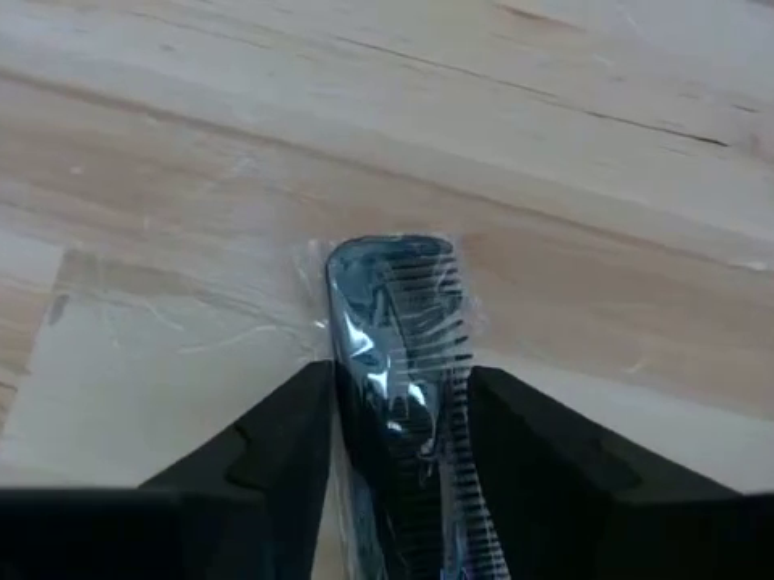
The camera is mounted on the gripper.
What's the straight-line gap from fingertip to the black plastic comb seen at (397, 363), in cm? 1.3
